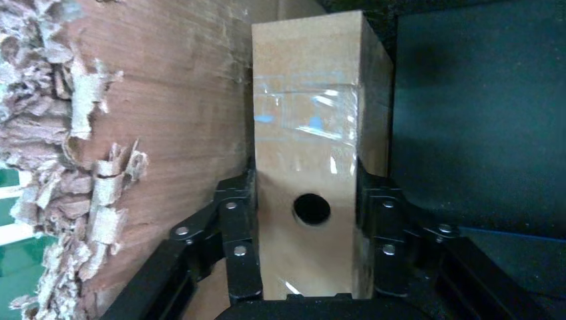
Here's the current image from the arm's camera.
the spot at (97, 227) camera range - 100 millimeters
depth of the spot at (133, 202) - 111 millimeters
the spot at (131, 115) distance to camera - 108 millimeters
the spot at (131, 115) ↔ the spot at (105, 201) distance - 33 millimeters
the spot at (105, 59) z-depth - 97 millimeters
